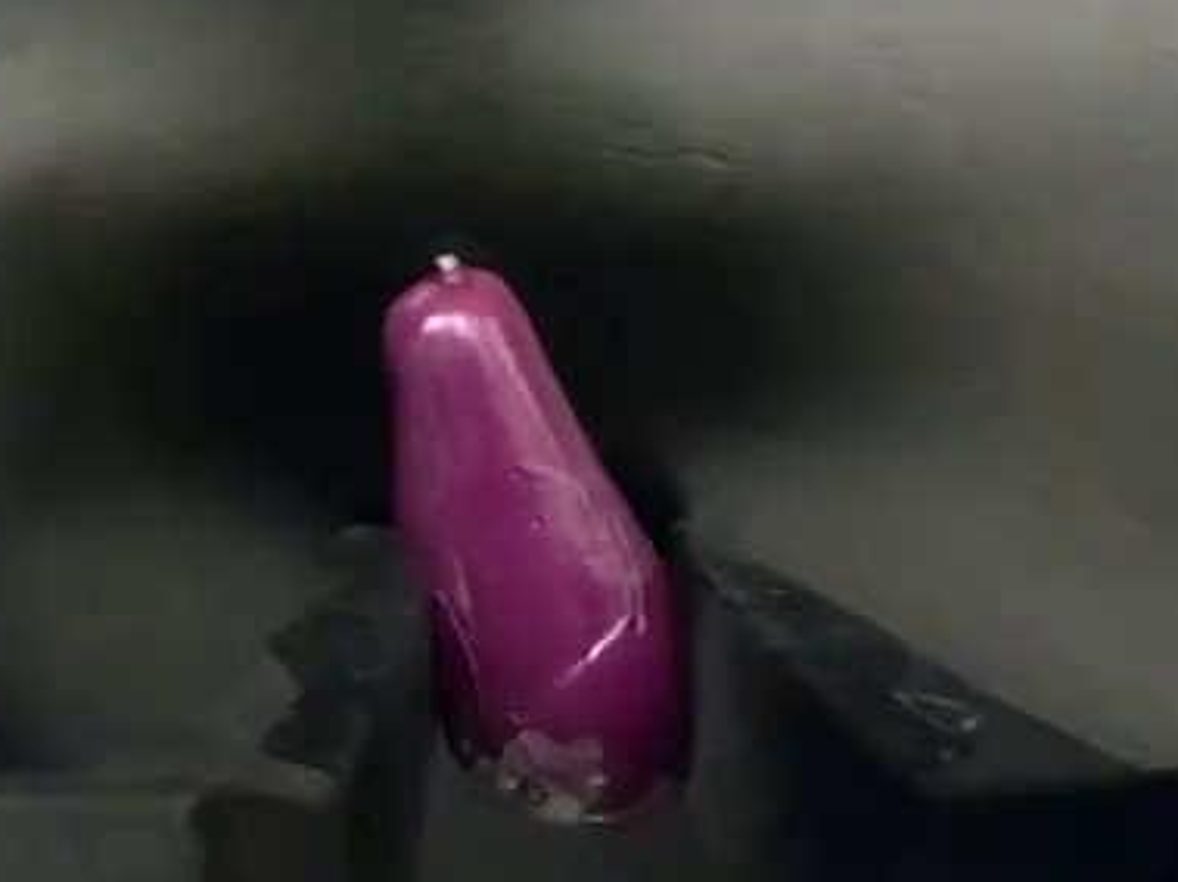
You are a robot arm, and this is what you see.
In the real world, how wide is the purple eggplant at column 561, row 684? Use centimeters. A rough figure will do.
It measures about 2 cm.
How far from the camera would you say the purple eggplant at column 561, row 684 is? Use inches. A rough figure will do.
Somewhere near 4 in.
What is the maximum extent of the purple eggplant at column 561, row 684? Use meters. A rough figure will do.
Probably 0.05 m.
